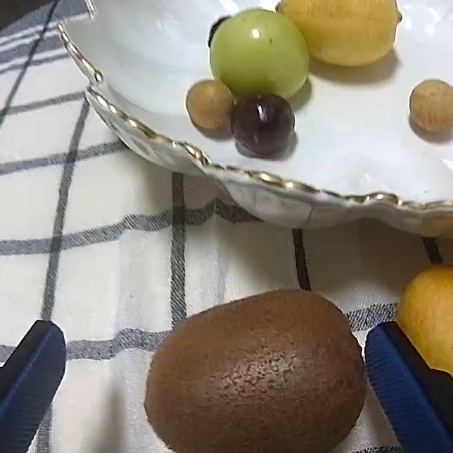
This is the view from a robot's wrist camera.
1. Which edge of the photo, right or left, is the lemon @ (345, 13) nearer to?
Right.
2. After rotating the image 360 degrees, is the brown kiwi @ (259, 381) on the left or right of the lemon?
Left.
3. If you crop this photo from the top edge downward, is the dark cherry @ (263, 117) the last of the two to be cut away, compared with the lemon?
Yes.
